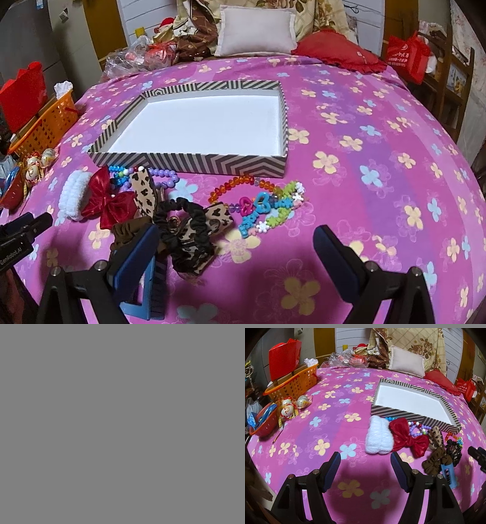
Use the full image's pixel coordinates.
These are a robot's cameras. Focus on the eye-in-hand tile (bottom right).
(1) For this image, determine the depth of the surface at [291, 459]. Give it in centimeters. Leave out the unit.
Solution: 15.9
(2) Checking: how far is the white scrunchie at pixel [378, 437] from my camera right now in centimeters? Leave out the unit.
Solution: 16.1
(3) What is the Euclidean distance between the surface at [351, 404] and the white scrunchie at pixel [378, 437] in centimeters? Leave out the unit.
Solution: 17.4
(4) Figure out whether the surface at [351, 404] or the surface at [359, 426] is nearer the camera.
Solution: surface at [359, 426]
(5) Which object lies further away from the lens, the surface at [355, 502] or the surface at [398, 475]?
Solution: surface at [355, 502]
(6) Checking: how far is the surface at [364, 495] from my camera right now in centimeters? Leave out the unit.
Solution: 12.9
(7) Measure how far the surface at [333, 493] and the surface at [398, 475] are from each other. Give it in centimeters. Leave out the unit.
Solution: 12.1
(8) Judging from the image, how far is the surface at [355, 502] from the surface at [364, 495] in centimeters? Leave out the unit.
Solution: 2.1
